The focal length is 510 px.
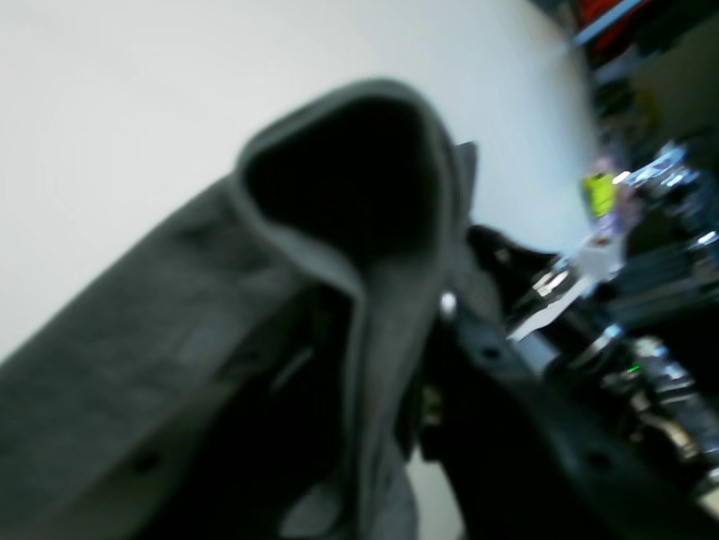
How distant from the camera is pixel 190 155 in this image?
0.918 ft

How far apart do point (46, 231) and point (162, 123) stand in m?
0.09

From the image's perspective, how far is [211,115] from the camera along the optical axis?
30.1 cm

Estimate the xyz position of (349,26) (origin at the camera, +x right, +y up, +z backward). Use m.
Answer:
(-0.008, 0.209, -0.452)

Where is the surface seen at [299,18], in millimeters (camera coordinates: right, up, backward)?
(-45, 191, -401)

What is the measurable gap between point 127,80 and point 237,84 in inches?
2.89

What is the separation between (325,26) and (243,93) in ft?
0.45

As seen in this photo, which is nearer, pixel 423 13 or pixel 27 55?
pixel 27 55

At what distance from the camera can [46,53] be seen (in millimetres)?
242

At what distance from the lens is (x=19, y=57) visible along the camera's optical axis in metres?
0.23

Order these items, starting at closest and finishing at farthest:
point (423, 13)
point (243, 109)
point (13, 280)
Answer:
point (13, 280) → point (243, 109) → point (423, 13)

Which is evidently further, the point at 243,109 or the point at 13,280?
the point at 243,109

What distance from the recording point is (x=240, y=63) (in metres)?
0.34

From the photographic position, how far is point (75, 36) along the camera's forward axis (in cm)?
25.6

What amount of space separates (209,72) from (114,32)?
0.177 ft

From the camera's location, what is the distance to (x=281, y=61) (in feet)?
1.20

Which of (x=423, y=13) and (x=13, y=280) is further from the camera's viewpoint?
(x=423, y=13)

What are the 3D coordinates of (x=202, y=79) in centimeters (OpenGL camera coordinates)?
(-9.1, 11.1, -30.6)

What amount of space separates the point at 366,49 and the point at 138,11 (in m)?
0.22

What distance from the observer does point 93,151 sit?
9.50 inches

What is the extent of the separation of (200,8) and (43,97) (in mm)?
133

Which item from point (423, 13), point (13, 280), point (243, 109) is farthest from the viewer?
point (423, 13)

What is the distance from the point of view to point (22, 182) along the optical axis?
214 millimetres
